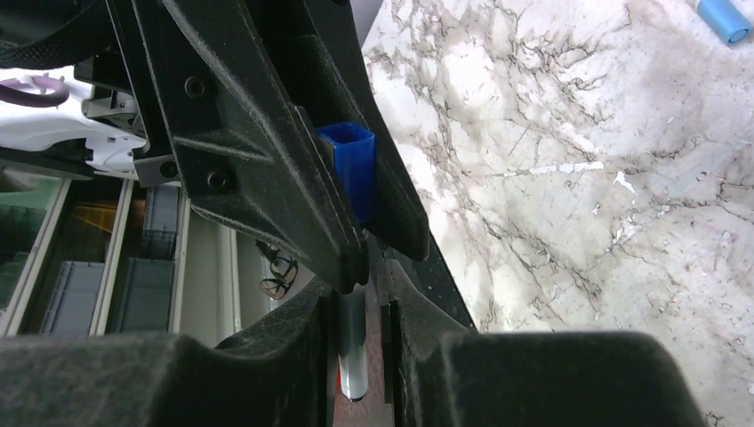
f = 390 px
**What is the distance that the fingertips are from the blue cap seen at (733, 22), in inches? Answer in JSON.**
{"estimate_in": 9.5}

